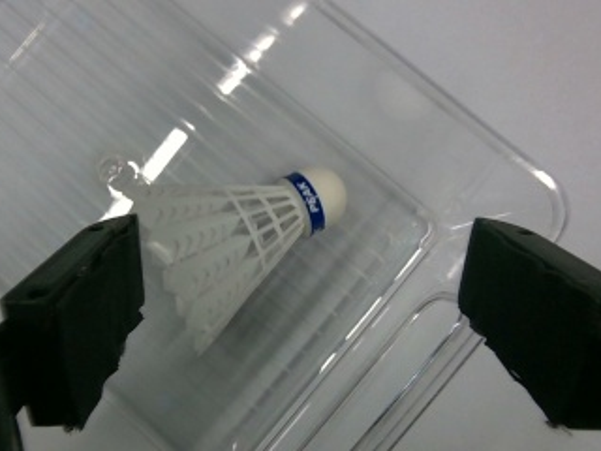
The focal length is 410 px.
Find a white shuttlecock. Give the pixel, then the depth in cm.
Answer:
(243, 233), 14.5 cm

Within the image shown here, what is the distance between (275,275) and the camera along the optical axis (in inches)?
7.04

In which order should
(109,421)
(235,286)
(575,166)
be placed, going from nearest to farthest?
(235,286) < (109,421) < (575,166)

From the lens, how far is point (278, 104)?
0.602 ft

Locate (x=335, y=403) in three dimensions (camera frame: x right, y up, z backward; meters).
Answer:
(0.015, -0.077, -0.178)

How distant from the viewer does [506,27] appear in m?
0.194

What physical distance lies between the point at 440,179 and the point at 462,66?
0.053m

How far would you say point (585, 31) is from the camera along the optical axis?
7.74 inches

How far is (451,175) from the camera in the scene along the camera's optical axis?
188 mm

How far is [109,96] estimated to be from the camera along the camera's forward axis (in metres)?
0.178

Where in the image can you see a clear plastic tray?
(515, 177)

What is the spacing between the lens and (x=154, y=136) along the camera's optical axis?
0.585 ft

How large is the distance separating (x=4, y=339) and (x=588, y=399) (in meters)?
0.097

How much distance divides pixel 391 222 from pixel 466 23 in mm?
98

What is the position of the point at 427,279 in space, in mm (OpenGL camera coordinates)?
(55, -23, -184)

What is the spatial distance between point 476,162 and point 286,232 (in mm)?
96

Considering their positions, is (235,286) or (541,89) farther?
(541,89)

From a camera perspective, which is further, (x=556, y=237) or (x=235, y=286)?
(x=556, y=237)

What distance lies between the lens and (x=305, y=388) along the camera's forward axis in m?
0.177
